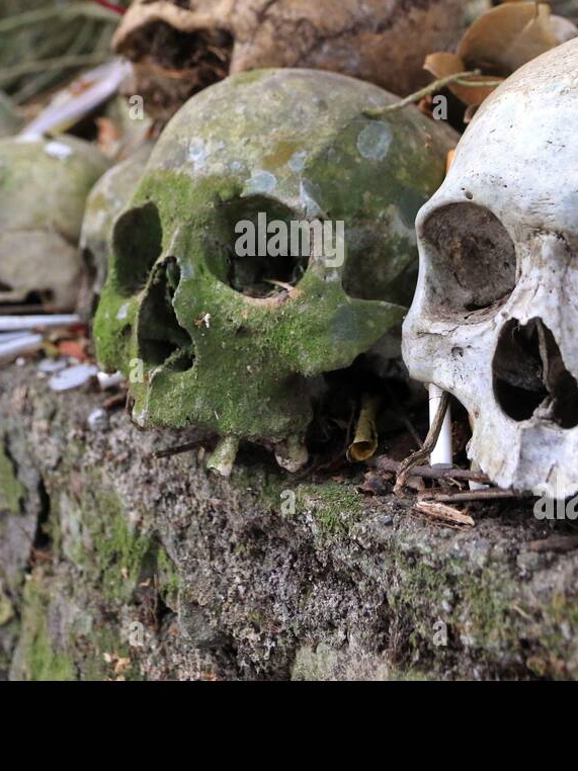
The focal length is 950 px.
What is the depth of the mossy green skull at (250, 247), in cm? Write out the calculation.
Endpoints: (358, 79), (175, 430)
True span ≈ 15.7 cm
Apparent span = √((358 − 175)² + (430 − 79)²) = 396 px
Distance from the camera = focal length × true span / apparent span = 950 × 15.7 / 396 = 37.7 cm
